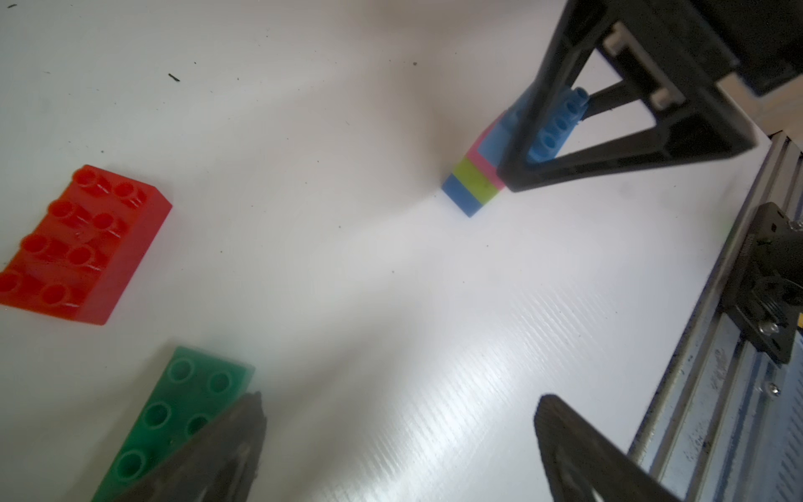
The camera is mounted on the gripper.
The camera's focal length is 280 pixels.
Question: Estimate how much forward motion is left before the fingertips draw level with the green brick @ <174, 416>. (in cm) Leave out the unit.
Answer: 1.0

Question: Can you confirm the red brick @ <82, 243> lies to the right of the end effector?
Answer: No.

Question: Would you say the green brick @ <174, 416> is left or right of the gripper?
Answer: left

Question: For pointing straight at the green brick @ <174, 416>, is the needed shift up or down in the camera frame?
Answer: down

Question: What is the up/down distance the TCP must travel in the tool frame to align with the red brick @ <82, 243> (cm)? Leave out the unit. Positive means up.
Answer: +3.5

